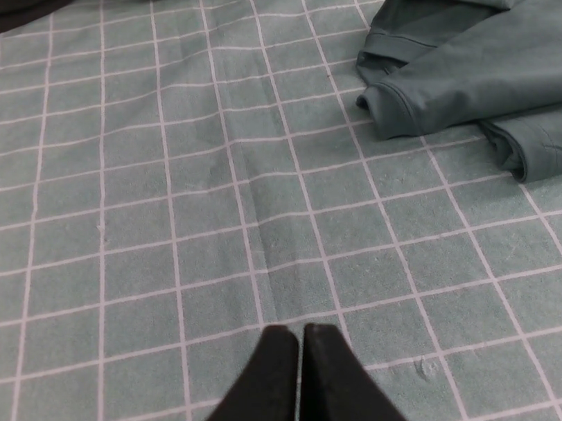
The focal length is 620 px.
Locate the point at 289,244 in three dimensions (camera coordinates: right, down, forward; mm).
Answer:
(5, 22, 408)

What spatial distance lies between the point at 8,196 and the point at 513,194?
0.357 metres

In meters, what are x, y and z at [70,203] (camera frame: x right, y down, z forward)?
(-0.151, -0.005, 0.450)

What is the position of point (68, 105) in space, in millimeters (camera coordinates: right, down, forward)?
(-176, -87, 524)

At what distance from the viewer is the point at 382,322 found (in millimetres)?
368

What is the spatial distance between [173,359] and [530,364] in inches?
7.90

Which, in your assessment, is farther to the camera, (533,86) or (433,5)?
(433,5)

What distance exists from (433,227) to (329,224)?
68mm

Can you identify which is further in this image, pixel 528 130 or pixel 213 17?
pixel 213 17

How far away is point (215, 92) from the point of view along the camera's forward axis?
51.8 cm

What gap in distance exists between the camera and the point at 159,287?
39.7 centimetres

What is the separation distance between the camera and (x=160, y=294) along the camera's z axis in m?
0.394

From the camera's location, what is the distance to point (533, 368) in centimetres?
34.3

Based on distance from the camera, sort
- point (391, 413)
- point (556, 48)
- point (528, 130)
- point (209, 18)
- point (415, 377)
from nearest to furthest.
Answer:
point (391, 413), point (415, 377), point (528, 130), point (556, 48), point (209, 18)

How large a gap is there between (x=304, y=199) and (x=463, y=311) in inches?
5.13

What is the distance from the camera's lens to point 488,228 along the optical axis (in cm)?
40.5

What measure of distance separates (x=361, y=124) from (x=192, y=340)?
0.696 feet

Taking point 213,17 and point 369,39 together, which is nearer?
point 369,39

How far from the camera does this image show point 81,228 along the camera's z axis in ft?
1.426

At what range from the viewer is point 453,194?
426mm

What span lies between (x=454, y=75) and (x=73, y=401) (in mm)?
348

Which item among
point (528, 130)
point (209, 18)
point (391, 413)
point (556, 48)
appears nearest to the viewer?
point (391, 413)

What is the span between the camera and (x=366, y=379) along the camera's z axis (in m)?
0.092
